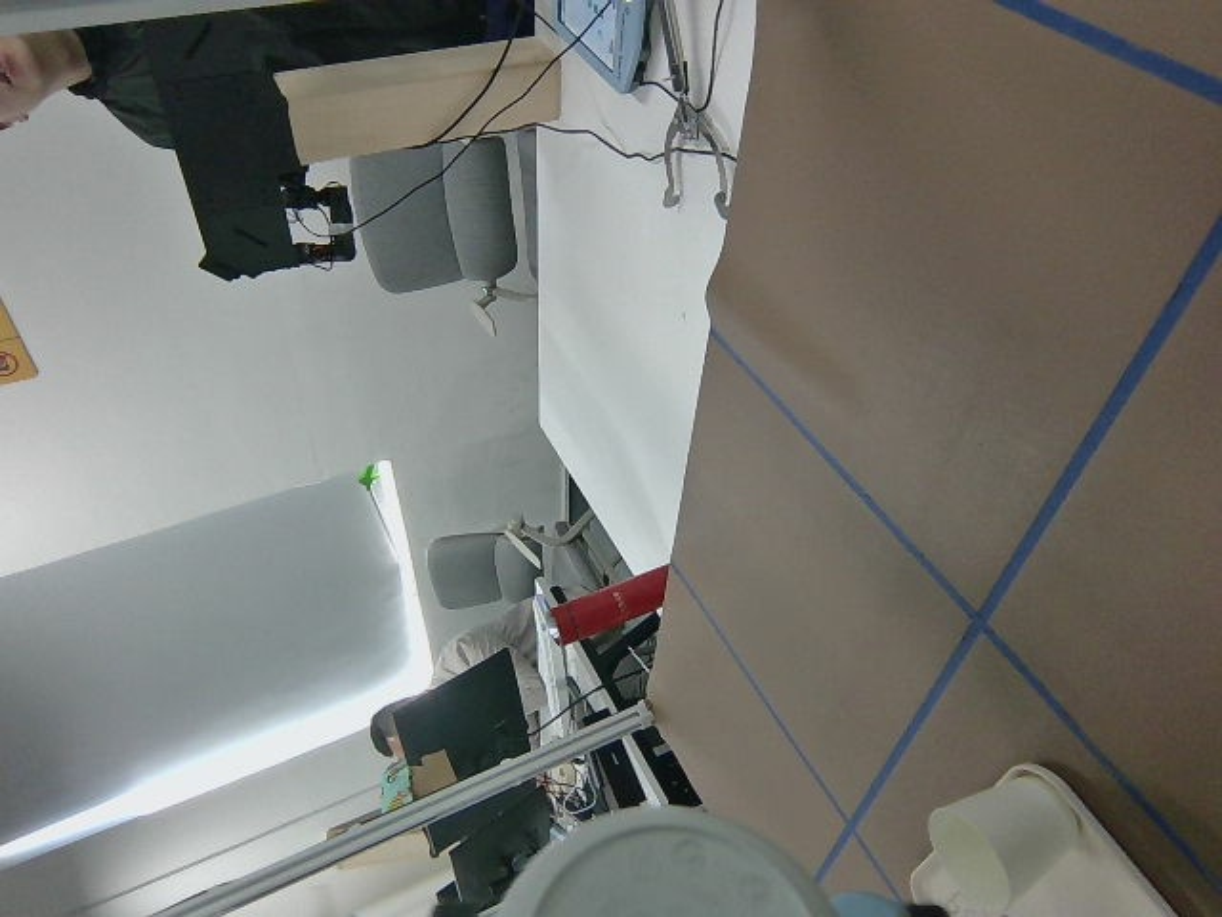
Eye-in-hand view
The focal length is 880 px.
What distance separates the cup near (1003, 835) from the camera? approx. 617 millimeters
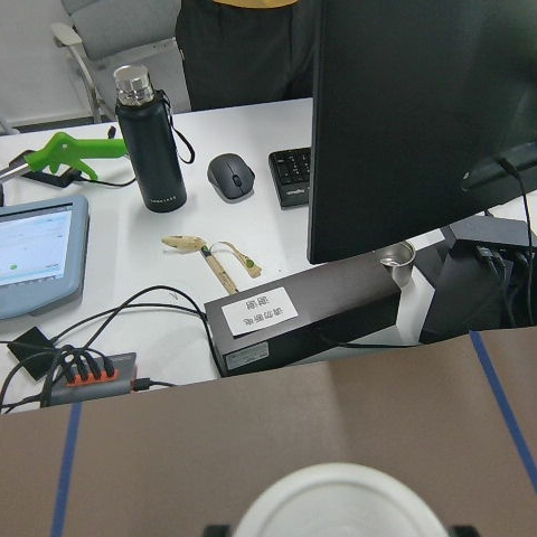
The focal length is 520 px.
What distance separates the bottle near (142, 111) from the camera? approx. 719 millimeters
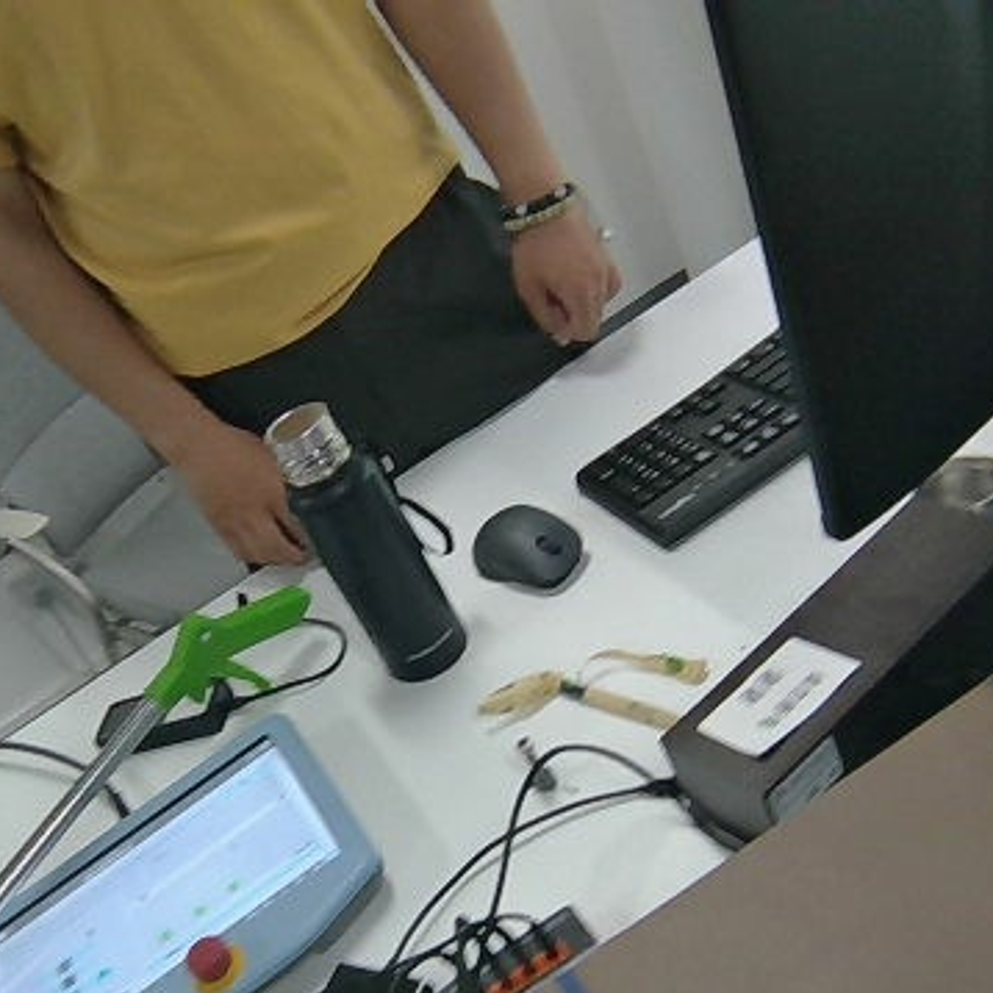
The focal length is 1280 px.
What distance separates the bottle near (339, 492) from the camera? approx. 897 millimeters
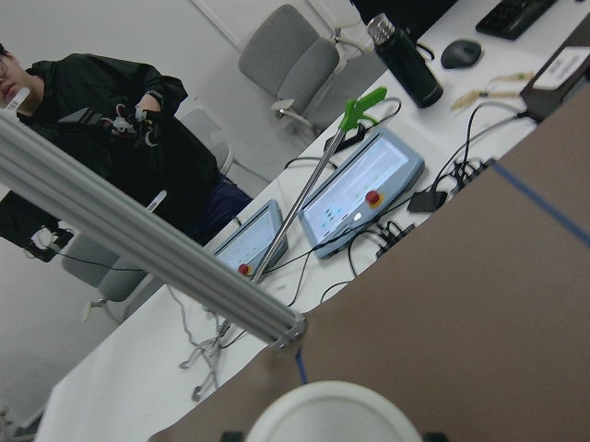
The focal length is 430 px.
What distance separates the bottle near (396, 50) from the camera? approx. 900 millimeters
